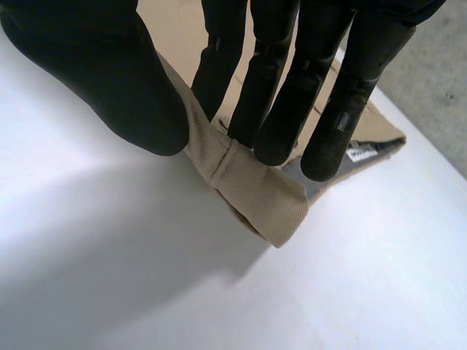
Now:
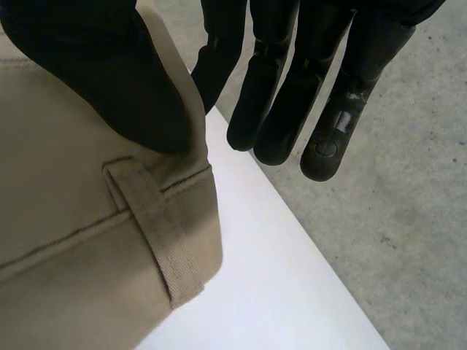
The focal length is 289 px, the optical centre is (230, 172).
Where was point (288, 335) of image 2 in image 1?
[445, 239]
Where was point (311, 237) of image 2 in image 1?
[464, 176]
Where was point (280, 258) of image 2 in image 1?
[432, 188]
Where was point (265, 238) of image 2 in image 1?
[417, 172]
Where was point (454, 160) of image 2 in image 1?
out of view
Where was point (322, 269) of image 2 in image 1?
out of view
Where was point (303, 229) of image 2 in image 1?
[454, 168]
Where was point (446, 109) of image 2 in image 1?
out of view
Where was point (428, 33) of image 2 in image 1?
out of view
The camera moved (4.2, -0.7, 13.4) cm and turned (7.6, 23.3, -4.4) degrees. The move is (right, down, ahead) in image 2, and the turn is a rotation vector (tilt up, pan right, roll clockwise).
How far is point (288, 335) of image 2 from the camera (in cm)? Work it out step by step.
Match in image 1: (445, 239)
Lens distortion: small
Corrected for the turn = (445, 239) rotated by (-7.6, -23.3, 4.4) degrees = (297, 275)
Parallax in y = 275 - 335 = -60 px
Pixels from centre = 275 - 172 = 103 px
Depth = (focal length * move down - pixels from centre * move ahead) / parallax = (289 * (-0.7) - 103 * 13.4) / (-60) = (-202.3 - 1380.2) / (-60) = -1582.5 / (-60) = 26.4 cm
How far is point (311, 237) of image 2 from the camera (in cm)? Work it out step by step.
Match in image 1: (464, 176)
Lens distortion: small
Corrected for the turn = (464, 176) rotated by (-7.6, -23.3, 4.4) degrees = (311, 221)
Parallax in y = 221 - 237 = -16 px
Pixels from centre = 221 - 172 = 49 px
Depth = (focal length * move down - pixels from centre * move ahead) / parallax = (289 * (-0.7) - 49 * 13.4) / (-16) = (-202.3 - 656.6) / (-16) = -858.9 / (-16) = 53.7 cm
